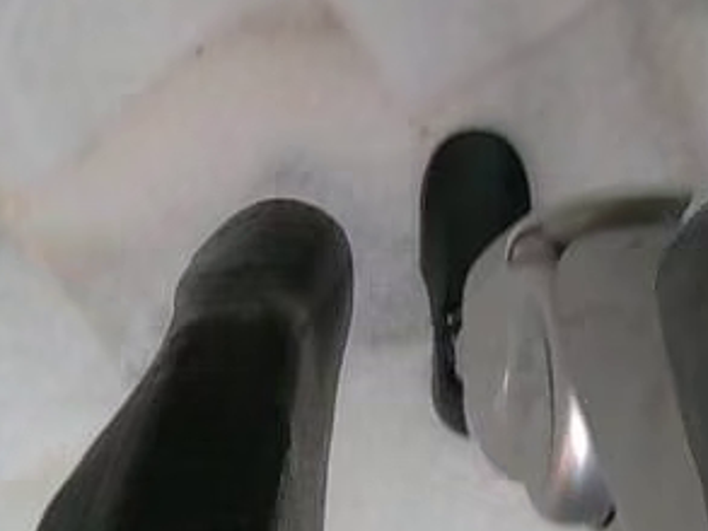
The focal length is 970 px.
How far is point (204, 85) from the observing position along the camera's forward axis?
0.62 meters

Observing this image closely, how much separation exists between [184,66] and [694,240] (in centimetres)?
55.7

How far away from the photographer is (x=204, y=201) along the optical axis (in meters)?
0.63

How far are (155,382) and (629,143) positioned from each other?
0.57 metres

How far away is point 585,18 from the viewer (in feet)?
1.97

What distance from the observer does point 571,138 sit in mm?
609

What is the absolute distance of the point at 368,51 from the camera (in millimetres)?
612

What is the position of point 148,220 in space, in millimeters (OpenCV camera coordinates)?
(-131, -29, 635)

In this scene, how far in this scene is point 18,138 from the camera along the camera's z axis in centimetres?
63.4

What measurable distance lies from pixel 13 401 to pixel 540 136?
15.09 inches

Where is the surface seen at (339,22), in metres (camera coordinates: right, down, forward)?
(-0.009, -0.154, 0.610)

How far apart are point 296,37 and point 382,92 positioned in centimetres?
6.5

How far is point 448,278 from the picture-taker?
58.3 centimetres

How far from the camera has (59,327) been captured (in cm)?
64.7

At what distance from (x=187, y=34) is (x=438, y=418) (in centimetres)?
29.4

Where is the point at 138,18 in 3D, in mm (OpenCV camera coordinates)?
(-136, -157, 619)

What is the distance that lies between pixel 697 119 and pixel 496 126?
12.9 cm

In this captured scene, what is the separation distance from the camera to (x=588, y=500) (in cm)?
28.4
